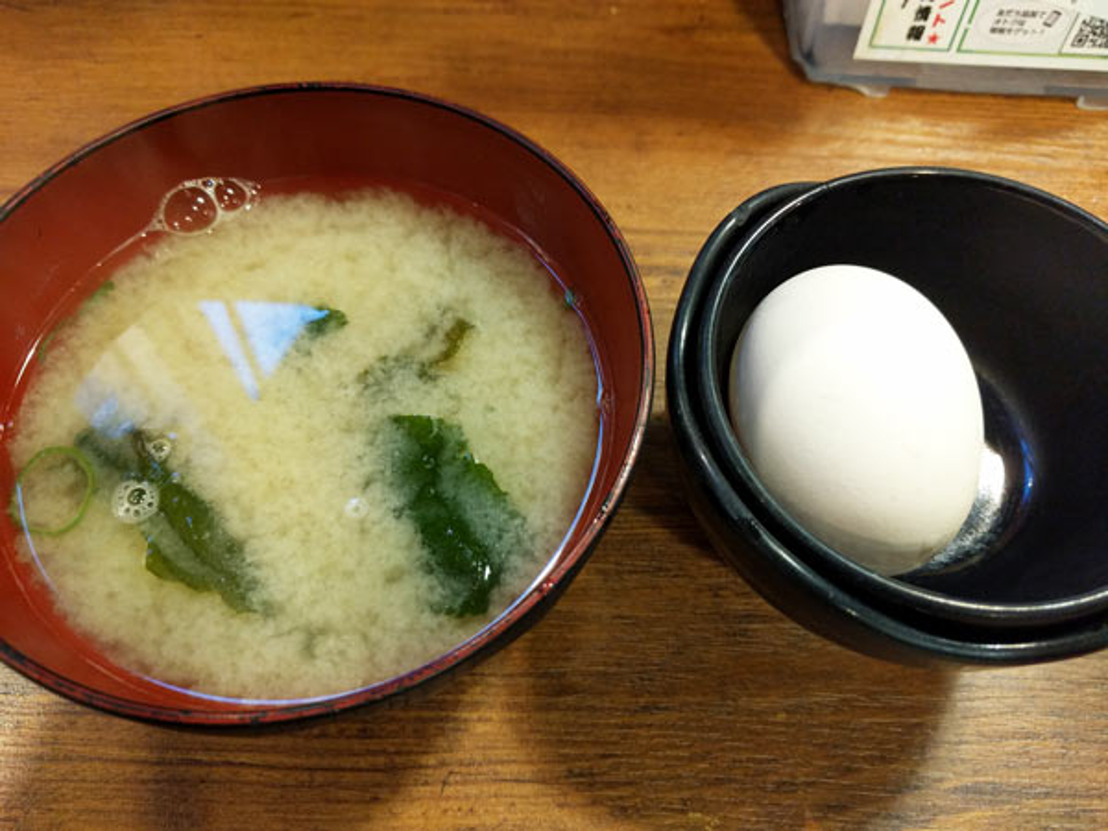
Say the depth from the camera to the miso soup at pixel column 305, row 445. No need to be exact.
The miso soup at pixel column 305, row 445 sits about 23 centimeters away.
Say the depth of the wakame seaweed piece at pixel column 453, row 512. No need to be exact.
The wakame seaweed piece at pixel column 453, row 512 sits about 22 centimeters away.
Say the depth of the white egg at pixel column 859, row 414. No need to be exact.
The white egg at pixel column 859, row 414 sits about 21 centimeters away.
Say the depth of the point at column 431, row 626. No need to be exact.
The point at column 431, row 626 sits about 21 centimeters away.
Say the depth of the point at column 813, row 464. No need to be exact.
The point at column 813, row 464 sits about 21 centimeters away.
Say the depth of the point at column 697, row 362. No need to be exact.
The point at column 697, row 362 sits about 20 centimeters away.
